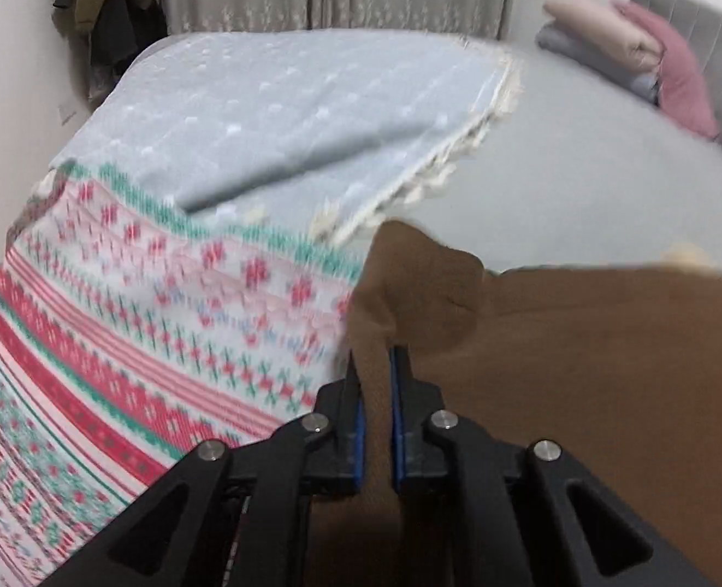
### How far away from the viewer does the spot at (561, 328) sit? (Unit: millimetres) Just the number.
160

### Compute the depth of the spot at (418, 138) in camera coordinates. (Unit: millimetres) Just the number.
274

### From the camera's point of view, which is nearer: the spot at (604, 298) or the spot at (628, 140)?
spot at (604, 298)

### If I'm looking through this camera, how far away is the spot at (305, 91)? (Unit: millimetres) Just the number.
336

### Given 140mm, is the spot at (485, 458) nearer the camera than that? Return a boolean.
true

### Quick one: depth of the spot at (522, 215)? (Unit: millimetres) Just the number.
221

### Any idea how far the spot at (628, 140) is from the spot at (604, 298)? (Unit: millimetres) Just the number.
462

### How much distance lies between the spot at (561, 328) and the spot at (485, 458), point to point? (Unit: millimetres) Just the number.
127

